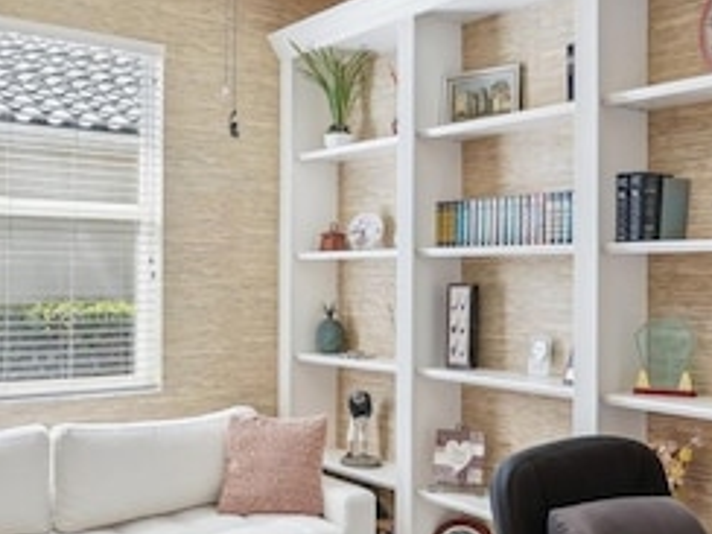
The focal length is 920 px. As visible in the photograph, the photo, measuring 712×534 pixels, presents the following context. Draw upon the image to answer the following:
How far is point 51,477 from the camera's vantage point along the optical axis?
11.9 ft

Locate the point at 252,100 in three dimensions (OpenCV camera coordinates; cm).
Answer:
(-52, -84, 466)

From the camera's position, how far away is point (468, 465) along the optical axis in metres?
3.89

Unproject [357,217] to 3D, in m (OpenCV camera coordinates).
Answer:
(0.01, -0.25, 4.62)

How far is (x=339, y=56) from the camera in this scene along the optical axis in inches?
179

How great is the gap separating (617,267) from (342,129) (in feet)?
5.79

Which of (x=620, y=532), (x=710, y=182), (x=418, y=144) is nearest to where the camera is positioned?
(x=620, y=532)

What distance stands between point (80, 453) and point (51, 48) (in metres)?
1.78

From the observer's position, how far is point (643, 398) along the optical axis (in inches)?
120

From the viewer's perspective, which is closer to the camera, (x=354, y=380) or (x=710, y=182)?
(x=710, y=182)

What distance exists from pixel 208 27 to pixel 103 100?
65 cm

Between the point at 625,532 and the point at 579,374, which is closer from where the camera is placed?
the point at 625,532

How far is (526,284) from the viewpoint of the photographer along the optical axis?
12.5 feet

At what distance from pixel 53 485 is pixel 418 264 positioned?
1.72m

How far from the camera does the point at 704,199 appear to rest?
124 inches

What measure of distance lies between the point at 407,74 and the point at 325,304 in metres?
1.34

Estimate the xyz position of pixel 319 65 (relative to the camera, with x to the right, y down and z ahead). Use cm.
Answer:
(-18, -98, 453)

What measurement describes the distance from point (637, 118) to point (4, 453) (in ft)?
8.70

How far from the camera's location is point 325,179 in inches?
188

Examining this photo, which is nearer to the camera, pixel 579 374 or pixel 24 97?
pixel 579 374

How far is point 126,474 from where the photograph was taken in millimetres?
3694

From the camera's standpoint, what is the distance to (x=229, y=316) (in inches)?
179

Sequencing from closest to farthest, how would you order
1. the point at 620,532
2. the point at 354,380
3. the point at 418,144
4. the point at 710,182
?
the point at 620,532, the point at 710,182, the point at 418,144, the point at 354,380
